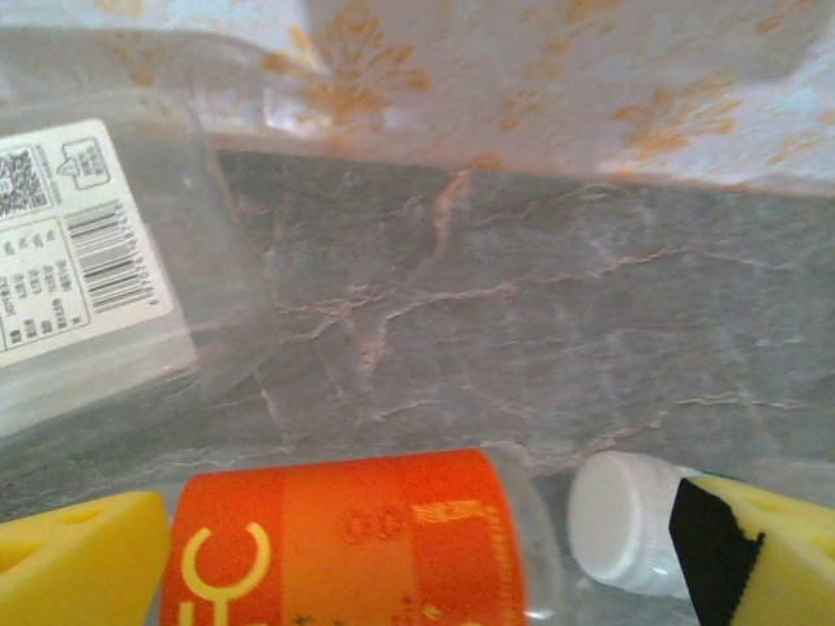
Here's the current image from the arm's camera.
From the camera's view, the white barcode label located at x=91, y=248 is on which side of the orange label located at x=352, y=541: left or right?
Left.

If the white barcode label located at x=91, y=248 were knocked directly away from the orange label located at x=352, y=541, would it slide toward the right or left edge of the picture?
Left.

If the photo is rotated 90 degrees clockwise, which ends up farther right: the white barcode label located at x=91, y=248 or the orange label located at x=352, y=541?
The white barcode label.

